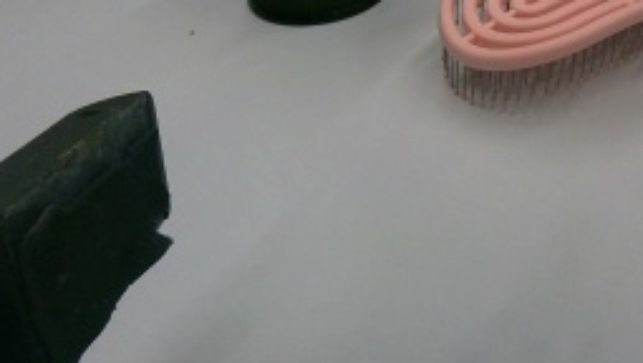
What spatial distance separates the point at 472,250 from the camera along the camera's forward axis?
0.168 meters

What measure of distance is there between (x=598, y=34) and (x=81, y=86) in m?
0.237

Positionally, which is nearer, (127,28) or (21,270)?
(21,270)

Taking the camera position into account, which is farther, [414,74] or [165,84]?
[165,84]

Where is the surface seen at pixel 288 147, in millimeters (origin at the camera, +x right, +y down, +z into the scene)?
(-12, -14, 218)

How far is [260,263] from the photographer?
18.0 cm

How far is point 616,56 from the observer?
0.218m

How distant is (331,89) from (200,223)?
0.277 ft

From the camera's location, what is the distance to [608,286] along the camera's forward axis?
0.151 m

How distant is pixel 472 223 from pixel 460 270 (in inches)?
0.76

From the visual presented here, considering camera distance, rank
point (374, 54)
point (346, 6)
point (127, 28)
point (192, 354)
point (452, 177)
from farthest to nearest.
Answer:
1. point (127, 28)
2. point (346, 6)
3. point (374, 54)
4. point (452, 177)
5. point (192, 354)

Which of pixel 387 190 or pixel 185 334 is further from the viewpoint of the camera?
pixel 387 190

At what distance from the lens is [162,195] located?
0.093m

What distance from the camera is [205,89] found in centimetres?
25.9

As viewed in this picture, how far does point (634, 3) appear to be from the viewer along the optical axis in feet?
0.629

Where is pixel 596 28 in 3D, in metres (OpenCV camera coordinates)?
(0.100, -0.055, 0.187)

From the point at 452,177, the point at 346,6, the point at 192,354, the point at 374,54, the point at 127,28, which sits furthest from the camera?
the point at 127,28

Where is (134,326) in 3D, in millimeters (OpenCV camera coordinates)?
(-54, 42, 172)

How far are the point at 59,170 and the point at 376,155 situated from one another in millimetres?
145

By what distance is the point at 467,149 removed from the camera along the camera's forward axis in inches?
7.87

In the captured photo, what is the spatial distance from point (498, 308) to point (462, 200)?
4.2 centimetres

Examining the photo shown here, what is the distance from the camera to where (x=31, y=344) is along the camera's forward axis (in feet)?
0.225

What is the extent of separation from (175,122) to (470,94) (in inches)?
4.99
